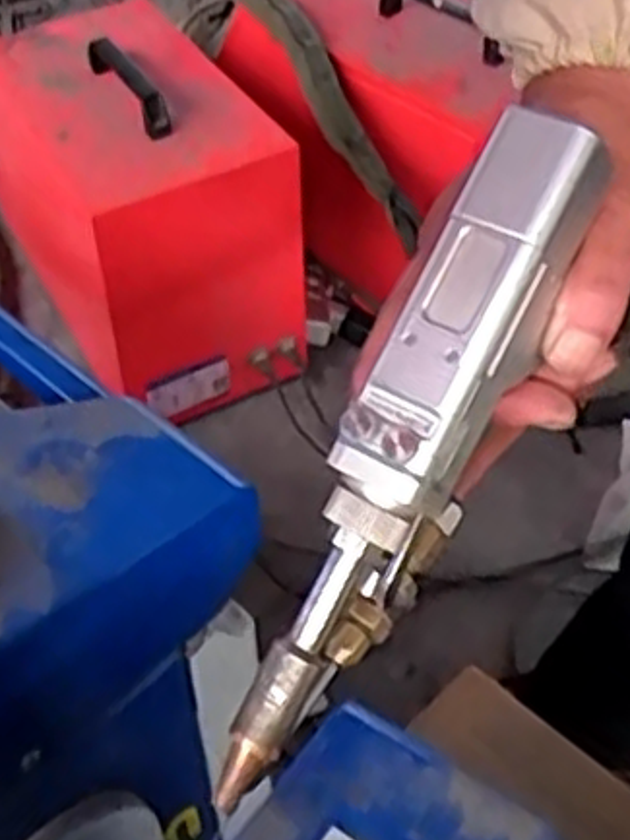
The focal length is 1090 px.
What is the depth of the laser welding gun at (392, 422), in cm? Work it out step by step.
Opposite edges: (566, 117), (231, 811)
Real size ≈ 25.8 cm
Apparent size = √((566 − 231)² + (811 − 117)²) = 771 px
Distance = focal length × real size ÷ apparent size = 1090 × 25.8 ÷ 771 = 36.5 cm
